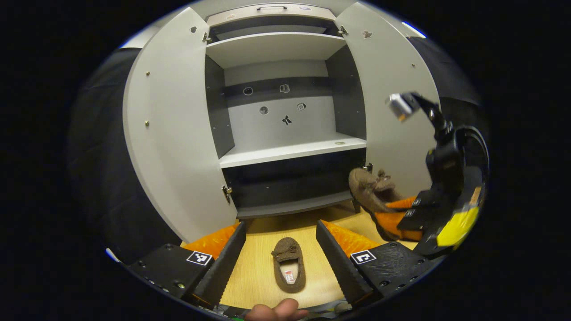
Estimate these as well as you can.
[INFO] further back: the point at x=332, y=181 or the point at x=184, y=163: point at x=332, y=181
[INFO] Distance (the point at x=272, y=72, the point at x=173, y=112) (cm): 52.0
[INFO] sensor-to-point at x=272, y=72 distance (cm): 51.9
